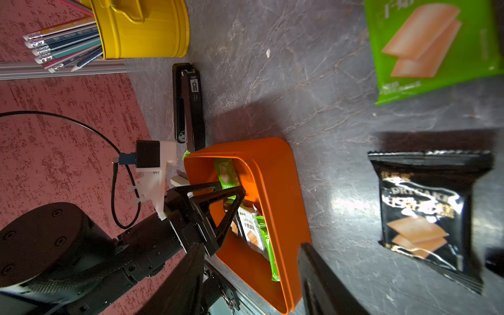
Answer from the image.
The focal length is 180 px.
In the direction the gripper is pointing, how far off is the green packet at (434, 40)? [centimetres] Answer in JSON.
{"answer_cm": 4.1}
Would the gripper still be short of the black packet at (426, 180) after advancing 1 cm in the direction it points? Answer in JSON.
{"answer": true}
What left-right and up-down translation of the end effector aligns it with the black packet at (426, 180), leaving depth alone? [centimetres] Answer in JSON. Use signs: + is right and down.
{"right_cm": 10.7, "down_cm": -2.6}
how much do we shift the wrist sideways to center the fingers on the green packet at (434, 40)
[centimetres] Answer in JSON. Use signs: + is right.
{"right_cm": 9.2}
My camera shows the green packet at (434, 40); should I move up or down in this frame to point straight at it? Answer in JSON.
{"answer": "up"}
